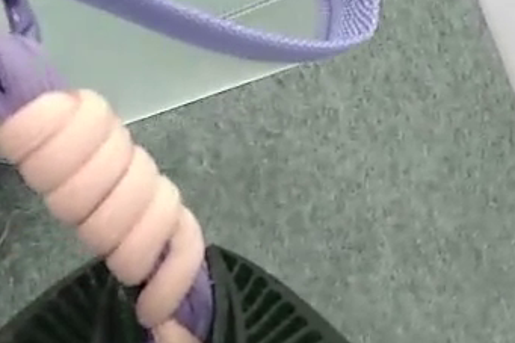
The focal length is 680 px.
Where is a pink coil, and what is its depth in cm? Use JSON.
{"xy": [74, 153], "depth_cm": 9.2}
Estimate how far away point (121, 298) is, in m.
0.11
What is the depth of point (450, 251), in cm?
45.4
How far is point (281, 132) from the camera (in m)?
0.41
